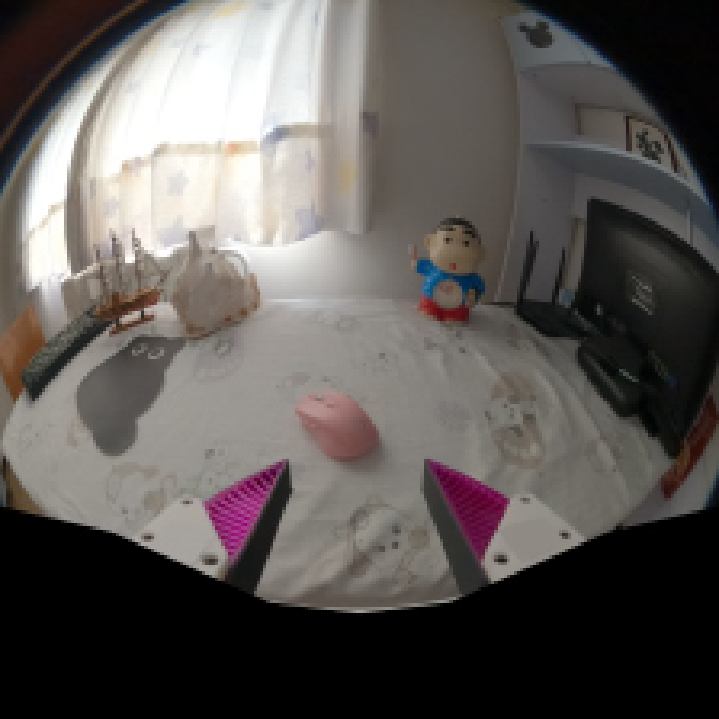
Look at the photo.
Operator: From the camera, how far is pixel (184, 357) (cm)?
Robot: 41.7 centimeters
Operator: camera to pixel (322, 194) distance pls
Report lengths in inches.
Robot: 26.9 inches
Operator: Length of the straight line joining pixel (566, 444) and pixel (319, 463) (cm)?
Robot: 34.0 centimeters
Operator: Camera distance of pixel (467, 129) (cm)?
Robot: 58.8 centimeters
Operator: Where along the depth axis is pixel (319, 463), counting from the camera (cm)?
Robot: 28.5 centimeters
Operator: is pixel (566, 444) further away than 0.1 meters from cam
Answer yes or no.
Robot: yes
